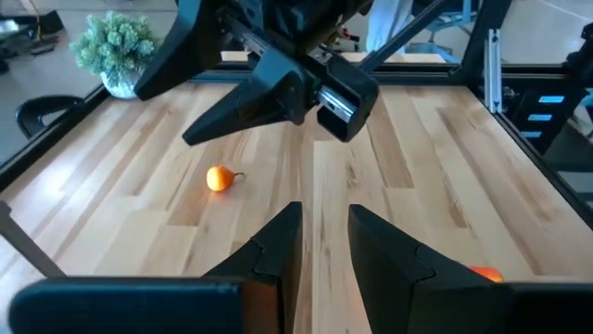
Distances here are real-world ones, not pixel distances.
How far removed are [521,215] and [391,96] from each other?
0.314 metres

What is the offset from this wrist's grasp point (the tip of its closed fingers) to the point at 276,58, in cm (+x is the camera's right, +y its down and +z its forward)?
(-2.3, -8.3, 6.5)

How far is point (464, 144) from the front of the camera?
464 millimetres

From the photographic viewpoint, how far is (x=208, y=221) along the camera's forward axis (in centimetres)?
35.2

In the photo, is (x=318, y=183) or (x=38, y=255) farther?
(x=318, y=183)

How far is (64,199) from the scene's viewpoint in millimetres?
380

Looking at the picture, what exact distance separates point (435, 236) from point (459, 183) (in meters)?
0.105

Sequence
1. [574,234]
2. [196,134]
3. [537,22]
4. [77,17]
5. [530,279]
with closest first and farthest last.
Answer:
1. [196,134]
2. [530,279]
3. [574,234]
4. [537,22]
5. [77,17]

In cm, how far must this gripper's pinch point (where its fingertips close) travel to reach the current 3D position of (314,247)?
22.4

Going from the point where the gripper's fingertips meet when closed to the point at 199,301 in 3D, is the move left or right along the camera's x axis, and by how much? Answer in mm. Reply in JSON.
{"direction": "left", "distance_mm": 22}

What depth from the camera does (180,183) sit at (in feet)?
1.318

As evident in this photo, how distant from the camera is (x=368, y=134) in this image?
48.5 centimetres

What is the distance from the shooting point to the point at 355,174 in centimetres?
41.2

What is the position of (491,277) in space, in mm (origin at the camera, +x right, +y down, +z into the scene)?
(170, 96, 262)

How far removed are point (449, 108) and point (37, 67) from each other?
12.815 feet

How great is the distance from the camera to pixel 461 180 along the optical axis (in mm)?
402

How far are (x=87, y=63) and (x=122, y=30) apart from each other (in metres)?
0.087

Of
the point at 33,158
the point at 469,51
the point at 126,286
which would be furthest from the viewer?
the point at 469,51

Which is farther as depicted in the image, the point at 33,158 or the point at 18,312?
the point at 33,158

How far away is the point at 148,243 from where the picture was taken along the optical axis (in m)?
0.328

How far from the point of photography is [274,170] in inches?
16.55

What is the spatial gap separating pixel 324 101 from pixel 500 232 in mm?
280

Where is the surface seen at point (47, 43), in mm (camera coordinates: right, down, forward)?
(-2892, -1452, 3422)

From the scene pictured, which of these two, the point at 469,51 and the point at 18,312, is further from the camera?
the point at 469,51

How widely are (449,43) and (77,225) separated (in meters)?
3.438

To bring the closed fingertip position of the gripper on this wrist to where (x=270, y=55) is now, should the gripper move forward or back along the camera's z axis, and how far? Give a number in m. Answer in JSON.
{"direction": "forward", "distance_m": 0.066}

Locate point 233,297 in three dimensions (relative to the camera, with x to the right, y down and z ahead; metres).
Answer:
(-0.007, 0.015, 0.034)
